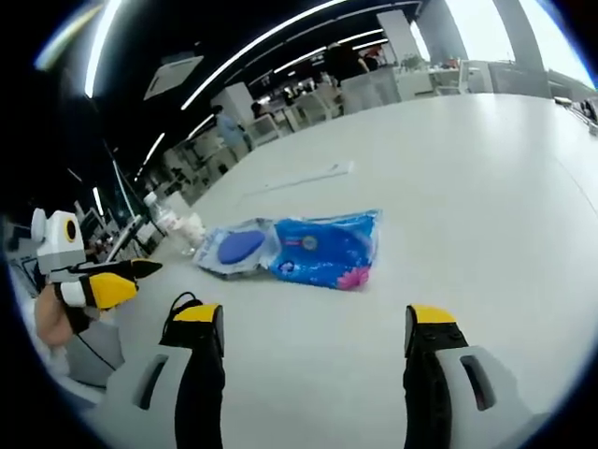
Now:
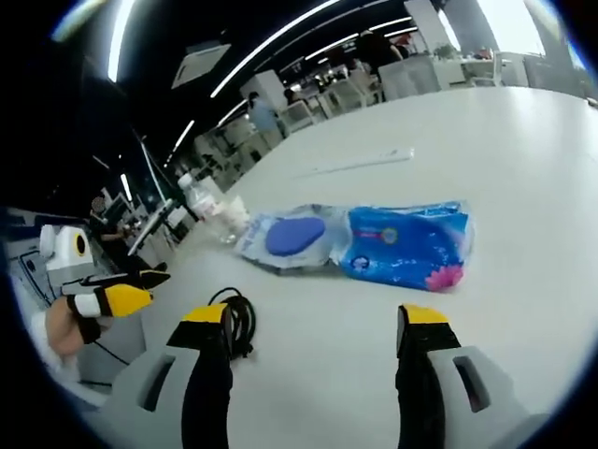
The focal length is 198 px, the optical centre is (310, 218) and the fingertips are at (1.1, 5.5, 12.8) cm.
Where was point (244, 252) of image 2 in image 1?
[200, 262]
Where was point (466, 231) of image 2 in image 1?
[372, 237]
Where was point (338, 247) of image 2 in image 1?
[268, 254]
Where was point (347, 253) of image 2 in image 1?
[276, 259]
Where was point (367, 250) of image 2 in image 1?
[293, 256]
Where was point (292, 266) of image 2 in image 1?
[235, 271]
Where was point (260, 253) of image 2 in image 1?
[212, 263]
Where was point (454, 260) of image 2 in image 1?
[365, 262]
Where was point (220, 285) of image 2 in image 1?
[179, 291]
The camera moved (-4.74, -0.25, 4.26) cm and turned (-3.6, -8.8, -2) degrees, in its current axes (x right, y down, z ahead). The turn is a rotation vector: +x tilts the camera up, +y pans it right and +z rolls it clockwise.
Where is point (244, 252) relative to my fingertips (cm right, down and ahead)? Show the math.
Same point in image 1: (200, 262)
Lens distortion: too large to triangulate
Depth by eye ≈ 33.2 cm
Right of the camera ≈ -11.6 cm
Down from the camera ≈ 6.0 cm
Offset = (right, down, depth) − fingertips = (-11.6, 6.0, 33.2) − (1.1, 5.5, 12.8) = (-12.7, 0.5, 20.4) cm
Between the fingers? no
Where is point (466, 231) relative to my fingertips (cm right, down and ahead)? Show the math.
Same point in image 1: (372, 237)
Lens distortion: too large to triangulate
Depth by eye ≈ 13.4 cm
Right of the camera ≈ 13.7 cm
Down from the camera ≈ 1.2 cm
Offset = (right, down, depth) − fingertips = (13.7, 1.2, 13.4) − (1.1, 5.5, 12.8) = (12.6, -4.3, 0.6) cm
Between the fingers? no
